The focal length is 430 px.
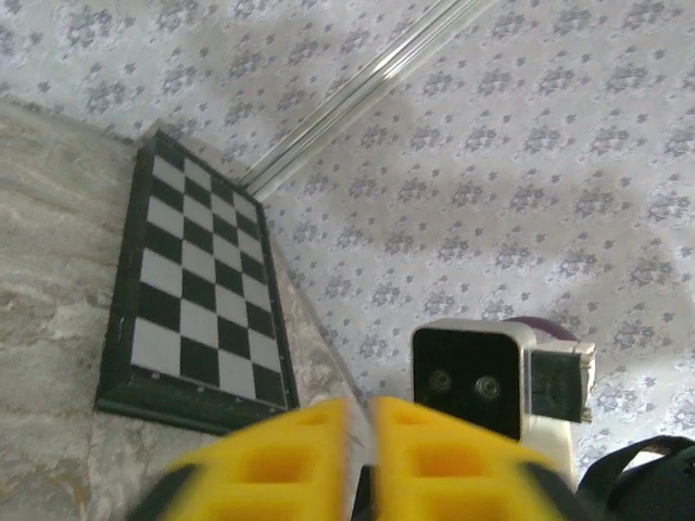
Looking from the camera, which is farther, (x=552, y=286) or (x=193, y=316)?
(x=552, y=286)

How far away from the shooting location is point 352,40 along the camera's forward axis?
0.608m

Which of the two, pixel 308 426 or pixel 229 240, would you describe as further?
pixel 229 240

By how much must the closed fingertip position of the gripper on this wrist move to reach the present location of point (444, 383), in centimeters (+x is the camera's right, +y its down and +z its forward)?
(3.1, 0.6, 4.7)

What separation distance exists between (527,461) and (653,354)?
0.564 meters

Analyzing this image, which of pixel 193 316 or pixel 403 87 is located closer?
pixel 193 316

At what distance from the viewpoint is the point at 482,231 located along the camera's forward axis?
0.597m

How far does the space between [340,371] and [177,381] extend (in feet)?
1.064

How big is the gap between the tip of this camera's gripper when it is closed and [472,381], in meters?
0.060

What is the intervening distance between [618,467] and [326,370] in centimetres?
44.0

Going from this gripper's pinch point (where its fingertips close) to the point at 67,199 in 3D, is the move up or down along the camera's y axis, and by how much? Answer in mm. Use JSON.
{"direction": "up", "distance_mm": 92}

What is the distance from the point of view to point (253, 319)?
0.443m

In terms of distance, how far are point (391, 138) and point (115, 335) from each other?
48.7cm

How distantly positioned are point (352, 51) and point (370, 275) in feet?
1.097

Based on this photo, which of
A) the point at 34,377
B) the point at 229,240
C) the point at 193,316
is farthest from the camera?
the point at 229,240

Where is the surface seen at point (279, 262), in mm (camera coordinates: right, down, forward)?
(-102, 2, 661)

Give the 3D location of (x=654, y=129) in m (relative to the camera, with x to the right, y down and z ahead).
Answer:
(0.383, -0.162, 0.522)

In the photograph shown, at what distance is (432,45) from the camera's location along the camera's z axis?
64.0 centimetres

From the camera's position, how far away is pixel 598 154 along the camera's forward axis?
544 millimetres

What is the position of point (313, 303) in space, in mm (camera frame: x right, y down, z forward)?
(-52, 70, 698)

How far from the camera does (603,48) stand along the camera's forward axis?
55.1 centimetres

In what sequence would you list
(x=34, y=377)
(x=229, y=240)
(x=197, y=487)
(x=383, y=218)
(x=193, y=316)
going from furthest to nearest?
(x=383, y=218) > (x=229, y=240) > (x=193, y=316) > (x=34, y=377) > (x=197, y=487)

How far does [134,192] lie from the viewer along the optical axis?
0.450 metres

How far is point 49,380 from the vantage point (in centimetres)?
29.4

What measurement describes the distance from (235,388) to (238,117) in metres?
0.409

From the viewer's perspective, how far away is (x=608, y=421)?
517 mm

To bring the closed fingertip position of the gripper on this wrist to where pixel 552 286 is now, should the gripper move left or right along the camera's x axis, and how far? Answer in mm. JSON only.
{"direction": "right", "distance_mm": 269}
